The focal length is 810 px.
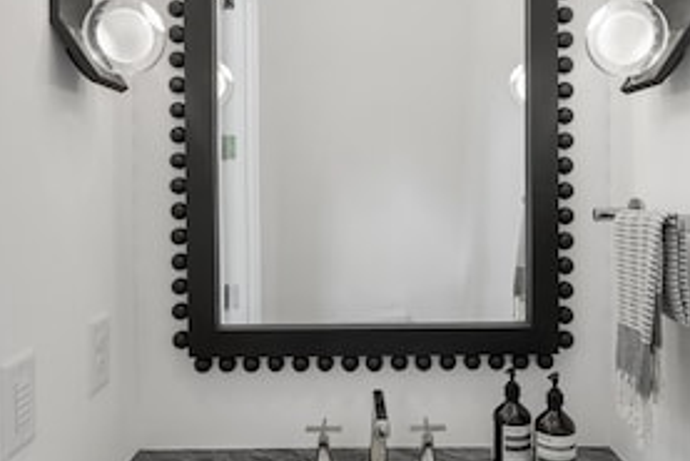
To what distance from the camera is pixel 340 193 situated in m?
1.50

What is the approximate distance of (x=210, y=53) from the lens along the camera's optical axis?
146 cm

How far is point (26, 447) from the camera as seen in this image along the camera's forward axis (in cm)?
104

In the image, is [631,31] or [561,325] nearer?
[631,31]

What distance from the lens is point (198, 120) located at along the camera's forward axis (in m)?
1.46

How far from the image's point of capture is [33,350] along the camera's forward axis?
107cm

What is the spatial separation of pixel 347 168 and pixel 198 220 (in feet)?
0.94

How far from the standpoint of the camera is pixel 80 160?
1.24m

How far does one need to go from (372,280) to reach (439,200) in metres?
0.19

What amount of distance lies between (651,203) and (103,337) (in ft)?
3.03

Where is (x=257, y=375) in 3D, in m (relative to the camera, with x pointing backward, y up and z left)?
(-1.53, -0.26, 0.16)

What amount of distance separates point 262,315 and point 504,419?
0.47 metres

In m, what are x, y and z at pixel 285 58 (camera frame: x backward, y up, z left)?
(-1.48, 0.32, 0.11)

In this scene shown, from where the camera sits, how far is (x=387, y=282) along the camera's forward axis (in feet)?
4.94

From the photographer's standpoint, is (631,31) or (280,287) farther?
(280,287)

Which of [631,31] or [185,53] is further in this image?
[185,53]

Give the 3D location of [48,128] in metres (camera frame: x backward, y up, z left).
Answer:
(-1.11, 0.14, 0.40)

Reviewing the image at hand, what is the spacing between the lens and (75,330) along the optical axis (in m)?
1.23

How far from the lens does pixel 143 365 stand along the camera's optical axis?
5.02 ft

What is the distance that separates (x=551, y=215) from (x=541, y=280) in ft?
0.39

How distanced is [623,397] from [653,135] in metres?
0.42
